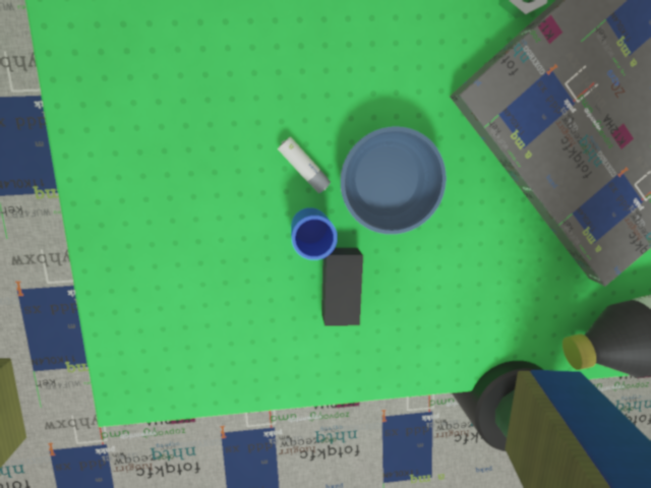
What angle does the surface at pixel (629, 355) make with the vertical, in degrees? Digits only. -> 58
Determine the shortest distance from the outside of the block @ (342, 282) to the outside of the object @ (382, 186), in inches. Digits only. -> 0.9
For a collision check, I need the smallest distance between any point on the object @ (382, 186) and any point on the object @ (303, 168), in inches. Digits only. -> 0.5
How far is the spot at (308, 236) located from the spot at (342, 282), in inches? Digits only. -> 1.9
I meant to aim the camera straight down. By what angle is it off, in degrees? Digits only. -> 15
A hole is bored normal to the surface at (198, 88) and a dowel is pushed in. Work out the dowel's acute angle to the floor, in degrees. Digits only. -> 90
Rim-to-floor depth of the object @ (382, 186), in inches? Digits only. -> 1.0
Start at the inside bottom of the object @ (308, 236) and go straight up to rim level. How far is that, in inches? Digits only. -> 1.7
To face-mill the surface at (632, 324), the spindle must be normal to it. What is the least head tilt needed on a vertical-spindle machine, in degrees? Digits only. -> 61
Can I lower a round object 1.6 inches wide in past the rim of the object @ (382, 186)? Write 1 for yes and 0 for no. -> 1
